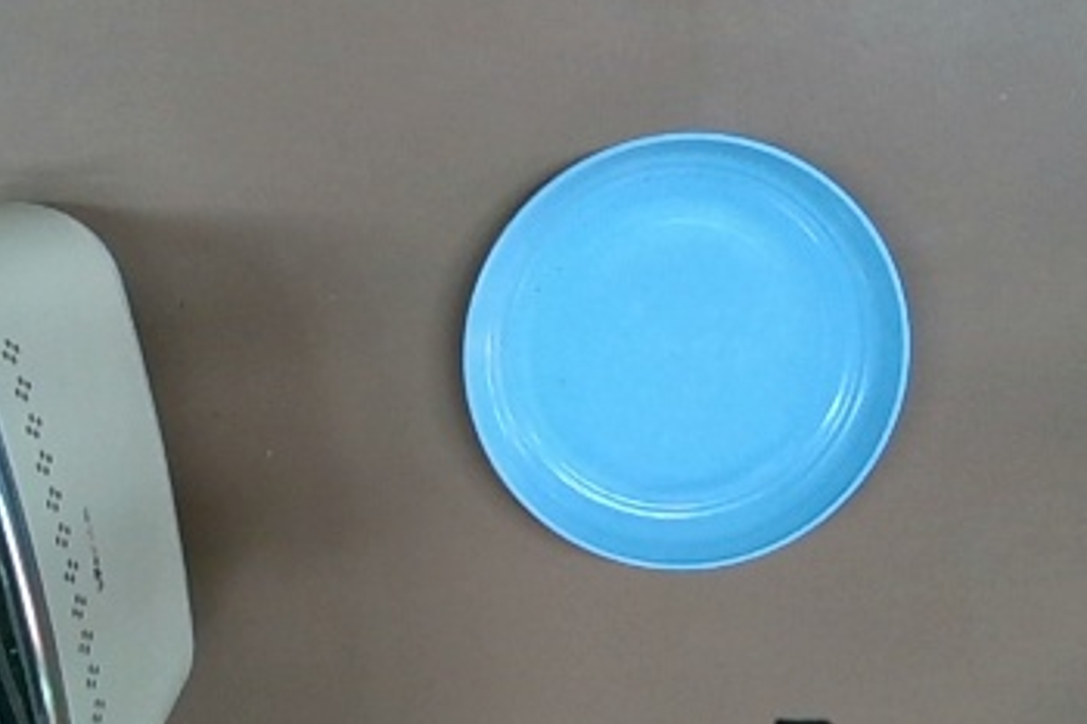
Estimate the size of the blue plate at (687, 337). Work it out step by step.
Actual size ≈ 19.9 cm
Edges: (464, 351), (908, 351)
Size in pixels = 908 - 464 = 444 px
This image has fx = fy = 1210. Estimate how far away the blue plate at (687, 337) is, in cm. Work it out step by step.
Depth = focal length * actual size / size in pixels = 1210 * 19.9 / 444 = 54.2 cm
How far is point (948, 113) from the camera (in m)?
0.541
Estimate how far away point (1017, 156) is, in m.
0.545
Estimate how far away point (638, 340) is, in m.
0.548
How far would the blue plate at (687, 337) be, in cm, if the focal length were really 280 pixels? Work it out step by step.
Depth = focal length * actual size / size in pixels = 280 * 19.9 / 444 = 12.5 cm
